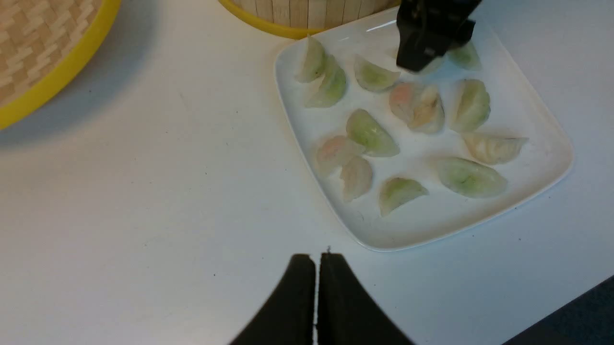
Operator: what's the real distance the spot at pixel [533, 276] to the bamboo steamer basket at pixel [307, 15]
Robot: 32.0 cm
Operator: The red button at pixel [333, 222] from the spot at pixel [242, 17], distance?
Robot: red button not found
